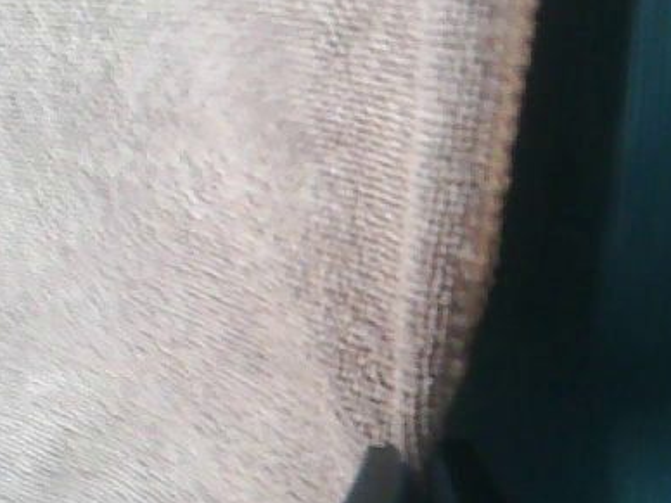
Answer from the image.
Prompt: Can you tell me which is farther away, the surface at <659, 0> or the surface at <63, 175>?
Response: The surface at <63, 175>.

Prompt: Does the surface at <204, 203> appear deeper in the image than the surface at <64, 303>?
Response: No.

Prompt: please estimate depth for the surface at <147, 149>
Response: About 6.1 in.

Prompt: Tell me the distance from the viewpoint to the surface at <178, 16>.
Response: About 5.8 in.

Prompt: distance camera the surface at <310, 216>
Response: About 5.5 in.

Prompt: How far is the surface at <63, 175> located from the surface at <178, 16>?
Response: About 1.6 in.

